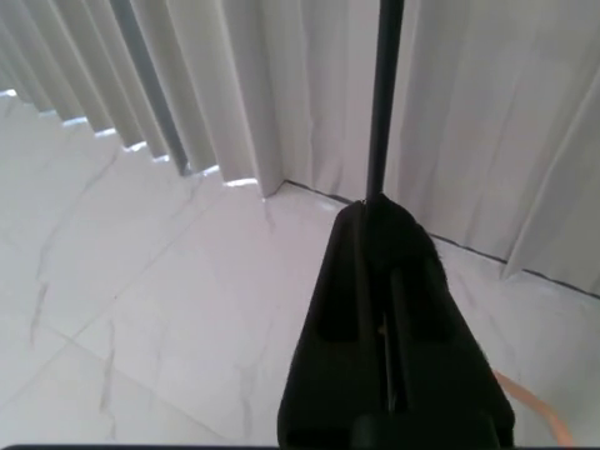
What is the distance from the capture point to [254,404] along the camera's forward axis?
114.6cm

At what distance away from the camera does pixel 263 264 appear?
1.46m

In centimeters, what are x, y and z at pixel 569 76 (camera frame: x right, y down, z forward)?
(65.1, -35.8, 92.2)

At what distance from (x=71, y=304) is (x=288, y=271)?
0.72m

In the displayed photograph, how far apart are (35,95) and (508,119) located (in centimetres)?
217.2

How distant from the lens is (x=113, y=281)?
1457 mm

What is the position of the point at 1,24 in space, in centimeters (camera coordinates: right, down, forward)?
(-125.9, -85.3, 183.0)

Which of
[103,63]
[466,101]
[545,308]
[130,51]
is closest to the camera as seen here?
[466,101]

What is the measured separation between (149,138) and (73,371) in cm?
97.3

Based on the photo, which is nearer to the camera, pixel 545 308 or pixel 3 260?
pixel 545 308

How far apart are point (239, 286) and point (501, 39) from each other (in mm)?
1063

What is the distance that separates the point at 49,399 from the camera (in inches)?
47.14

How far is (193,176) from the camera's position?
1782mm

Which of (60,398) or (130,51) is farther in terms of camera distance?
(130,51)

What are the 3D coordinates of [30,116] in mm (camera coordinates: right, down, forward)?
(-1338, -541, 2137)

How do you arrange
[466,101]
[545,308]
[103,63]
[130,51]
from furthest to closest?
[103,63]
[130,51]
[545,308]
[466,101]

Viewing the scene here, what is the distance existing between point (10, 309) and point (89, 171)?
26.36 inches

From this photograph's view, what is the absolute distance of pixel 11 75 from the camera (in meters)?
2.09

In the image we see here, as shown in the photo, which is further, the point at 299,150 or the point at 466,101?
the point at 299,150

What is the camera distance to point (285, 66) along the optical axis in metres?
1.31

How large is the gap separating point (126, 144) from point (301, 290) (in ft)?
3.71

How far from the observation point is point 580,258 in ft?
4.03

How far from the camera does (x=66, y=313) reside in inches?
54.52
